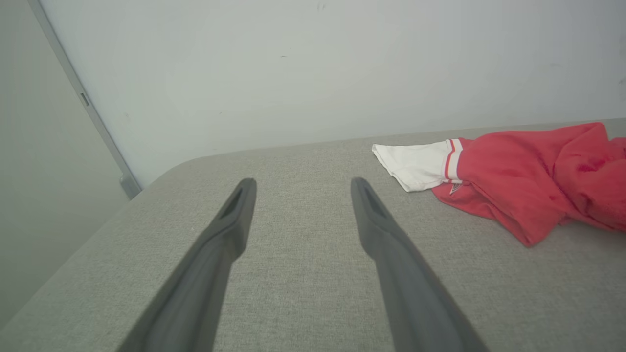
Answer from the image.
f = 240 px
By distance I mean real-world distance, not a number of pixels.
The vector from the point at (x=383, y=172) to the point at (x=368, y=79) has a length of 35.2 cm.
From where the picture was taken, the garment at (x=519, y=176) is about 24.9 cm away.
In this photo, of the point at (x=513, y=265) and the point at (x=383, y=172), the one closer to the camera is the point at (x=513, y=265).
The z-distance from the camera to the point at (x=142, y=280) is 24.9 cm.
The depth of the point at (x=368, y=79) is 60.3 cm.
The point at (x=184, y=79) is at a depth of 64.5 cm.
